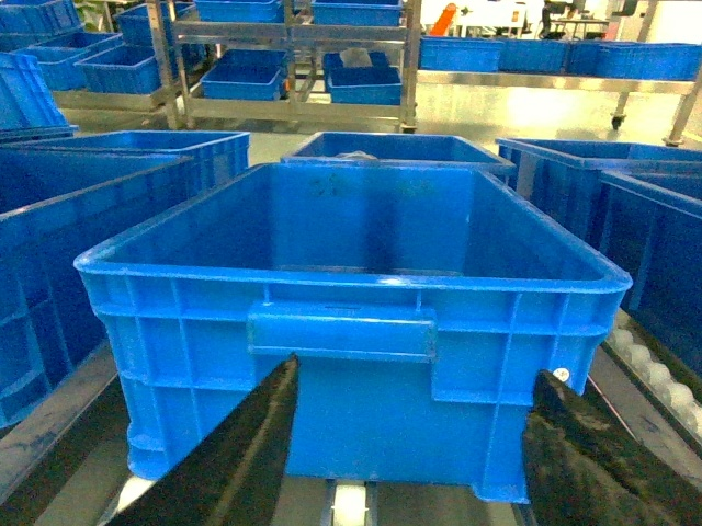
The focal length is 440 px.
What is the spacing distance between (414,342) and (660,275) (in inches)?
16.56

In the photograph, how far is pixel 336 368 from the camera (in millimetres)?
261

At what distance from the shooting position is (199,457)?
72 mm

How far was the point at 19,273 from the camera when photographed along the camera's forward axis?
1.109 feet

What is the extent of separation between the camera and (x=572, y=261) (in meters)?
0.294

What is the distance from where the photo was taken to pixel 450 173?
616 mm

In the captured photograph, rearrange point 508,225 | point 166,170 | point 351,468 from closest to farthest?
point 351,468, point 508,225, point 166,170

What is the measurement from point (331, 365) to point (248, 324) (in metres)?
0.055

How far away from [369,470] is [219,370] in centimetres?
12.2

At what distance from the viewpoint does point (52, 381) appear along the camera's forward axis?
0.376m

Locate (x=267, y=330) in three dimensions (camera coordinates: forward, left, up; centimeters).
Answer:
(23.7, 4.9, -3.1)

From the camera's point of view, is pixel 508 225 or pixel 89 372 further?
pixel 508 225

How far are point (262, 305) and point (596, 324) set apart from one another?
18.6 centimetres

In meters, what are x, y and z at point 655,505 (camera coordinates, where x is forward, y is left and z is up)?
(0.063, -0.043, -0.034)

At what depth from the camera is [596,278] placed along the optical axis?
10.14 inches

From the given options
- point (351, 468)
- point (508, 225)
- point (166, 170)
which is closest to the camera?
point (351, 468)

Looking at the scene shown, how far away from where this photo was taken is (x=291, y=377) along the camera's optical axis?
9.5cm

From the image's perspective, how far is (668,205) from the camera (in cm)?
48.4

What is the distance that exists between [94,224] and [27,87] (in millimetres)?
805

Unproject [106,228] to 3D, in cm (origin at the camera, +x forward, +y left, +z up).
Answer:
(45.1, 25.9, 4.6)

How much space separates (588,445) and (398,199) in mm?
574

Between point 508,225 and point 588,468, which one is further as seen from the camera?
point 508,225

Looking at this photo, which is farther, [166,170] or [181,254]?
[166,170]
